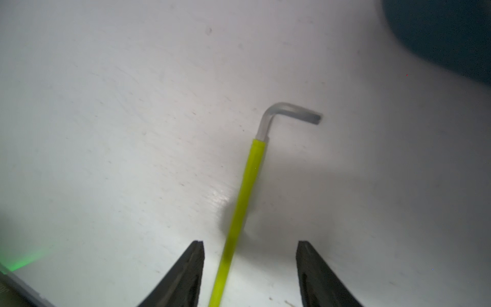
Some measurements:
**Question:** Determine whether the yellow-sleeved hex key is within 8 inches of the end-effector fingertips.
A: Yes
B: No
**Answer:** A

